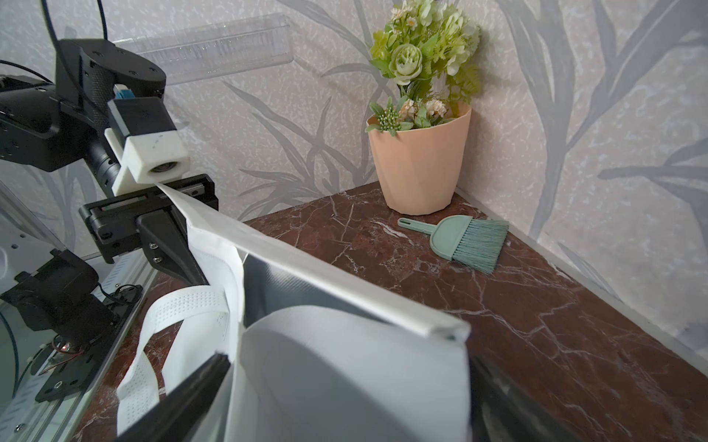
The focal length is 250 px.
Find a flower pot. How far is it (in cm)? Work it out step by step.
Position in the image: (419, 157)
Endpoints: (379, 178), (463, 152)
Size in pixels = sqrt((463 - 379)**2 + (178 - 152)**2) = 88 px
Real size ~ 16.7 cm
Distance = focal length * real size / size in pixels = 250 * 16.7 / 88 = 47.4 cm
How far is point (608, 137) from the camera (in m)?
0.311
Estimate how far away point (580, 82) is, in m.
0.324
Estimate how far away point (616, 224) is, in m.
0.325
